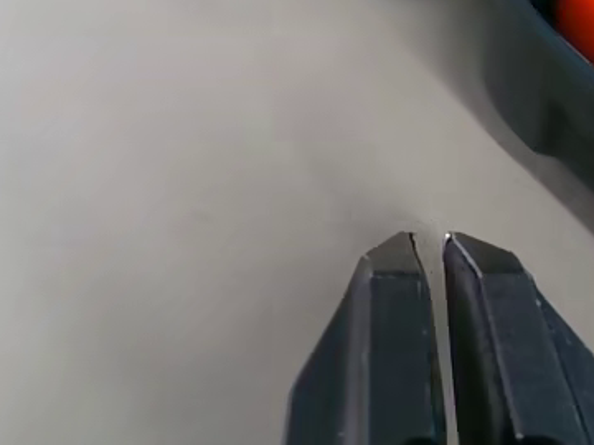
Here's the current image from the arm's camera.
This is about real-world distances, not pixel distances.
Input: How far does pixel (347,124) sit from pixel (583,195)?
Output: About 1.9 inches
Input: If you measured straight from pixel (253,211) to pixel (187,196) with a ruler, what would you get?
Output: About 0.5 inches
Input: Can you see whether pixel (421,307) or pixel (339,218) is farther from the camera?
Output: Pixel (339,218)
